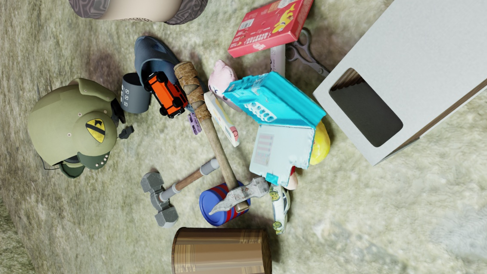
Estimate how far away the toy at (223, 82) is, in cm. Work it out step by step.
Opposite edges: (208, 83), (242, 111)
True span ≈ 8.2 cm
Span in the image = sqrt((242 - 208)^2 + (111 - 83)^2) = 44 px
Focal length ≈ 400 px
Distance = focal length * true span / span in the image = 400 * 8.2 / 44 = 74.5 cm
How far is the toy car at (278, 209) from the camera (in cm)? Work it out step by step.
Opposite edges: (278, 185), (283, 232)
True span ≈ 8.6 cm
Span in the image = sqrt((283 - 278)^2 + (232 - 185)^2) = 47 px
Distance = focal length * true span / span in the image = 400 * 8.6 / 47 = 73.2 cm
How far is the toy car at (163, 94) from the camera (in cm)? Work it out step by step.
Opposite edges: (153, 73), (179, 114)
True span ≈ 10.1 cm
Span in the image = sqrt((179 - 153)^2 + (114 - 73)^2) = 49 px
Distance = focal length * true span / span in the image = 400 * 10.1 / 49 = 82.4 cm
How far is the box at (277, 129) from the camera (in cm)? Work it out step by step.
Opposite edges: (247, 76), (285, 186)
True span ≈ 17.9 cm
Span in the image = sqrt((285 - 247)^2 + (186 - 76)^2) = 116 px
Distance = focal length * true span / span in the image = 400 * 17.9 / 116 = 61.7 cm
